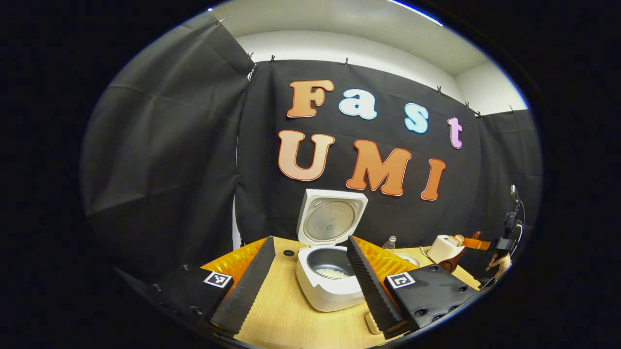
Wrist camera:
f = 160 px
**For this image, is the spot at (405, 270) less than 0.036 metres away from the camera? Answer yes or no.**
No

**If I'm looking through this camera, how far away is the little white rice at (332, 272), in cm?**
About 56.7 centimetres

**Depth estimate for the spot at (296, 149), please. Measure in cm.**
About 89.9 centimetres

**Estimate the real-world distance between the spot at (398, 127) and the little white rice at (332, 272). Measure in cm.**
About 96.3 centimetres

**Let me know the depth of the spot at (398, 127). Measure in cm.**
About 79.0 centimetres

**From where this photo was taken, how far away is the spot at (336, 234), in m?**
About 0.599 metres

